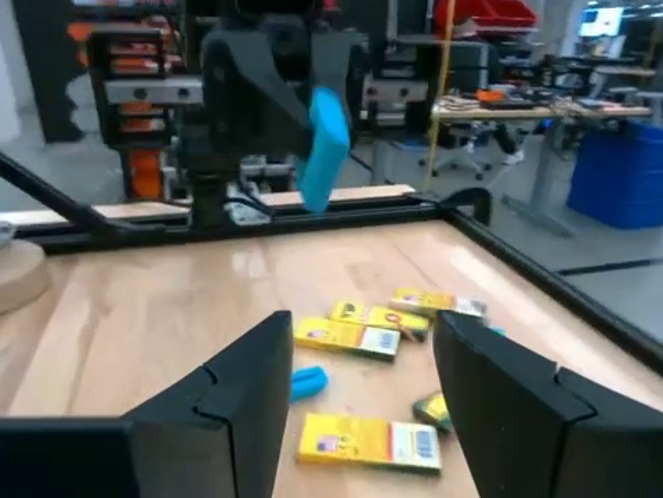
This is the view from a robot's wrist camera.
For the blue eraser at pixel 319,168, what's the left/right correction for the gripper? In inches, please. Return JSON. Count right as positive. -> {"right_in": -0.4}
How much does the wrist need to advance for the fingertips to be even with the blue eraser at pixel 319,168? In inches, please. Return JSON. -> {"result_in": 2.8}
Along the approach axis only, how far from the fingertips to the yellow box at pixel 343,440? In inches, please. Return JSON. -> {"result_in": 5.9}
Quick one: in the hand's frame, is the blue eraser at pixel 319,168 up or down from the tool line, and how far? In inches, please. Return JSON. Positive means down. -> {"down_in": -1.0}
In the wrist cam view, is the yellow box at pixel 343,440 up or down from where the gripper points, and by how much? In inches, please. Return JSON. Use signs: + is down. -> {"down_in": 7.0}
